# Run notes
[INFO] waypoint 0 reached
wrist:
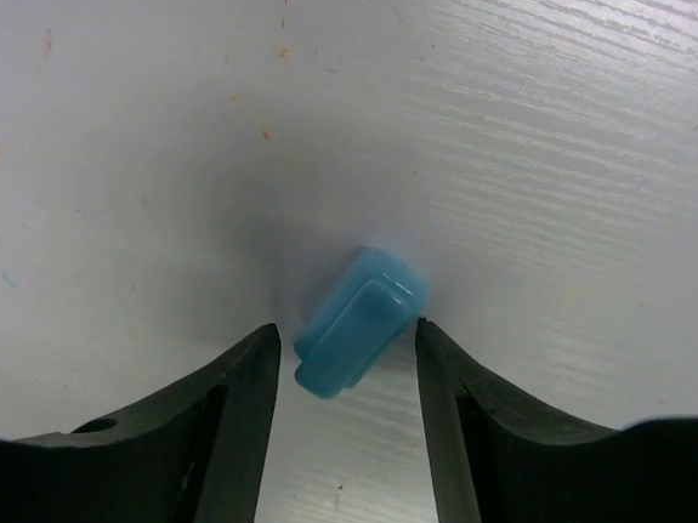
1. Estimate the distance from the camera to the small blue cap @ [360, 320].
139 millimeters
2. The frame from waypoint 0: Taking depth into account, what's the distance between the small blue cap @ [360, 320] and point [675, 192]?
93 millimeters
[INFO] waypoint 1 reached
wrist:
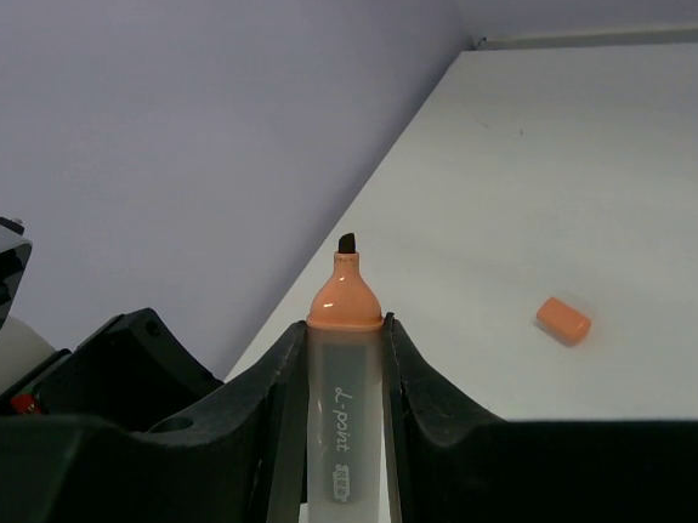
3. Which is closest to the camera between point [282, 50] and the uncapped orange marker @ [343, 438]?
the uncapped orange marker @ [343, 438]
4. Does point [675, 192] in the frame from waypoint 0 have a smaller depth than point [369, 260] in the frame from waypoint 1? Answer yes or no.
yes
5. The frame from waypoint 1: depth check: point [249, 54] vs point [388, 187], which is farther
point [388, 187]
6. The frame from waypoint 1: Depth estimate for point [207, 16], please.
503 millimeters
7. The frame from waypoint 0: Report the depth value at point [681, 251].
131 millimeters
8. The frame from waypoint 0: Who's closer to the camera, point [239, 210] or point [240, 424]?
point [240, 424]
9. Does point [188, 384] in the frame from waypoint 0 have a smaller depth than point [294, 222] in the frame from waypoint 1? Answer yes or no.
yes
